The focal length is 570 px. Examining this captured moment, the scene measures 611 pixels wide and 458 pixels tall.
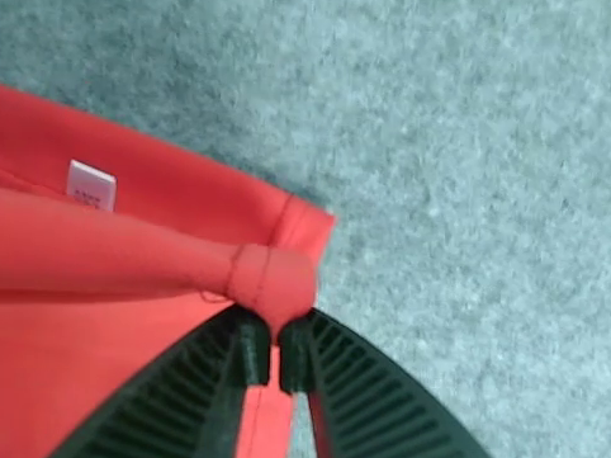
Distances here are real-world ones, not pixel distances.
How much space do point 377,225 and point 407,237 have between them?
0.012 m

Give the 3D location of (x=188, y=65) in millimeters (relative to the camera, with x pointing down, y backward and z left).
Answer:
(-57, -202, 41)

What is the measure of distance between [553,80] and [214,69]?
4.90 inches

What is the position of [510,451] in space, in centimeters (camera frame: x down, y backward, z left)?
(8.4, -21.5, -7.7)

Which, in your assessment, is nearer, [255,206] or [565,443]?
[255,206]

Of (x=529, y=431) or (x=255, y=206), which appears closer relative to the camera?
(x=255, y=206)

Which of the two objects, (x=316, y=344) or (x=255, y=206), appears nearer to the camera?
(x=316, y=344)

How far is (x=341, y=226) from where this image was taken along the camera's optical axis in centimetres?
20.8

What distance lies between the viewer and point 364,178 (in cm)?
20.7

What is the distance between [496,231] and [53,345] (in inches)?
6.06

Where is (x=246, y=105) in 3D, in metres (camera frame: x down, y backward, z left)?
(-0.044, -0.203, 0.021)

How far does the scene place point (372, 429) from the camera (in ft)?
0.296

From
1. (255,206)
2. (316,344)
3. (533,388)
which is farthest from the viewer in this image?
(533,388)

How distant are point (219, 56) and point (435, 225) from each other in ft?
0.322

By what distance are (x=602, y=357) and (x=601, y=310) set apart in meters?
0.018

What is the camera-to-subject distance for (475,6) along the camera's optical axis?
0.668 ft

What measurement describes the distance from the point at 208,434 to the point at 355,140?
5.31 inches

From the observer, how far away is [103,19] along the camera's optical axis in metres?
0.200

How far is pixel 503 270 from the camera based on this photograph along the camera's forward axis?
0.693 ft

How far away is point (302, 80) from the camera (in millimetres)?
203

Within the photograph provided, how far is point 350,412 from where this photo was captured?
94 mm

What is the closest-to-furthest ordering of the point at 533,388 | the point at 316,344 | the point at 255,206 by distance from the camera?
the point at 316,344
the point at 255,206
the point at 533,388

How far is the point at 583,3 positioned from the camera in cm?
20.5
